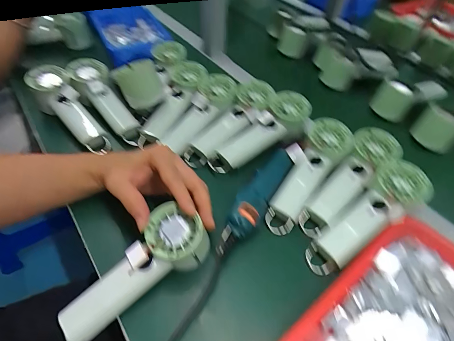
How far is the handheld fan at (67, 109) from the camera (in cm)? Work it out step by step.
Edges: (39, 65), (97, 154)
Actual size ≈ 18.1 cm
Apparent size = √((97 − 39)² + (154 − 65)²) = 106 px
Focal length ≈ 290 px
Depth = focal length × actual size / apparent size = 290 × 18.1 / 106 = 49.5 cm
